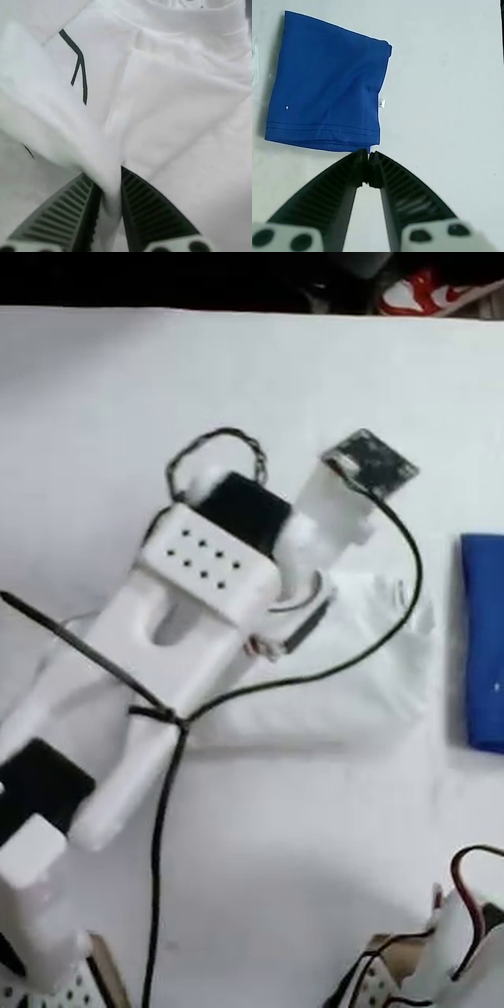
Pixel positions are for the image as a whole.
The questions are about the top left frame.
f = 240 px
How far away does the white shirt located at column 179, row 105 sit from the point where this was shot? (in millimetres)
197 mm.
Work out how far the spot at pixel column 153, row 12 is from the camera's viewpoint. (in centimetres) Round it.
Depth: 18 cm.
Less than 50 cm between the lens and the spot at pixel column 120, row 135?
yep
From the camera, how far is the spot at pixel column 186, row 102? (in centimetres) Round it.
Maybe 20 cm.
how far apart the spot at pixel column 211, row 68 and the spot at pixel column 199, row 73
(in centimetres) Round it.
Just about 1 cm.
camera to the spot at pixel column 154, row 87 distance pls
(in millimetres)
About 194 mm from the camera.
